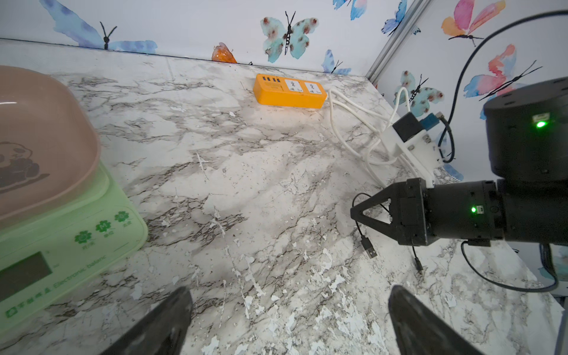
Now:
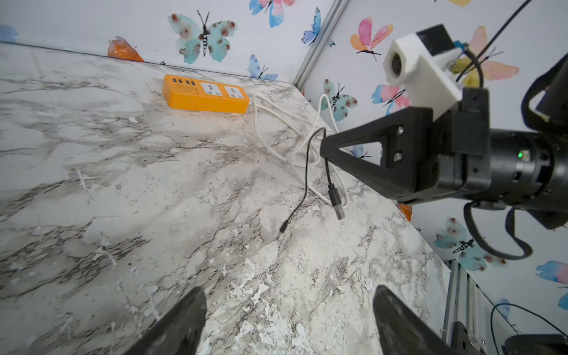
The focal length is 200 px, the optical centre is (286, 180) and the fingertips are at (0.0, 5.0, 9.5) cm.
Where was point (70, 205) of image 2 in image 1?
[194, 181]
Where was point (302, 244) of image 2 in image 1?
[377, 244]
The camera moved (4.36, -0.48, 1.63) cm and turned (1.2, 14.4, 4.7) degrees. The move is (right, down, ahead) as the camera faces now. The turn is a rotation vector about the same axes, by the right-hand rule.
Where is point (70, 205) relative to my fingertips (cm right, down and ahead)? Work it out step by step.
Match in image 1: (194, 181)
Lens distortion: small
Without the rotation = (194, 181) rotated by (-1.2, -14.4, -4.7) degrees = (124, 197)
Shift in x = 124 - 70 = 54 px
Pixels from centre = 124 - 286 = -162 px
Depth = (focal length * move right - pixels from centre * move ahead) / shift = (200 * 4.36 - (-162) * 1.63) / 54 = (872 - (-264.06)) / 54 = 1136.06 / 54 = 21.0 cm
Right of the camera ≈ -22.9 cm
Down from the camera ≈ 2.4 cm
Offset = (right, down, depth) - fingertips = (-22.9, 2.4, 21.0) - (0.0, 5.0, 9.5) = (-22.9, -2.6, 11.5) cm
Would the fingertips close on that exact spot? no
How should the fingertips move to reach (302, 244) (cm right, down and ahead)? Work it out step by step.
Match in image 1: (377, 244)
Lens distortion: small
Without the rotation = (377, 244) rotated by (-1.2, -14.4, -4.7) degrees = (327, 238)
Shift in x = 327 - 302 = 25 px
Pixels from centre = 327 - 286 = 41 px
Depth = (focal length * move right - pixels from centre * move ahead) / shift = (200 * 4.36 - 41 * 1.63) / 25 = (872 - 66.83) / 25 = 805.17 / 25 = 32.2 cm
Right of the camera ≈ 2.5 cm
Down from the camera ≈ 9.7 cm
Offset = (right, down, depth) - fingertips = (2.5, 9.7, 32.2) - (0.0, 5.0, 9.5) = (2.5, 4.7, 22.7) cm
Would the fingertips close on that exact spot? no
